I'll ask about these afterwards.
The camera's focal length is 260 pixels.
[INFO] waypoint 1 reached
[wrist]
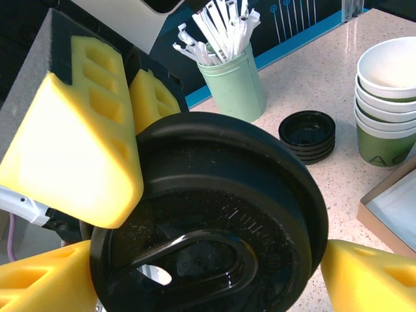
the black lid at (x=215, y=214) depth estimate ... 7.3 centimeters
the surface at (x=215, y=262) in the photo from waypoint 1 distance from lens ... 8.3 centimeters
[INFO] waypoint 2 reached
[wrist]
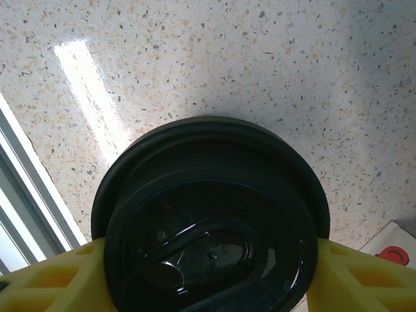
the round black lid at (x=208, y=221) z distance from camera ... 7.8 centimeters
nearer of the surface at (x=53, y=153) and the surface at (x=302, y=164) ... the surface at (x=302, y=164)
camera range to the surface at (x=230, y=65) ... 17.8 centimeters
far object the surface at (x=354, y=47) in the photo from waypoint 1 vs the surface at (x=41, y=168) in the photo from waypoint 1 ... the surface at (x=354, y=47) in the photo from waypoint 1
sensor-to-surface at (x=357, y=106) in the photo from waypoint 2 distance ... 18.9 centimeters
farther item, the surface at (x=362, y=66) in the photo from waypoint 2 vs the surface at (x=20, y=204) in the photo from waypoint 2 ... the surface at (x=20, y=204) in the photo from waypoint 2
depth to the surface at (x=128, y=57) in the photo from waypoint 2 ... 17.5 centimeters
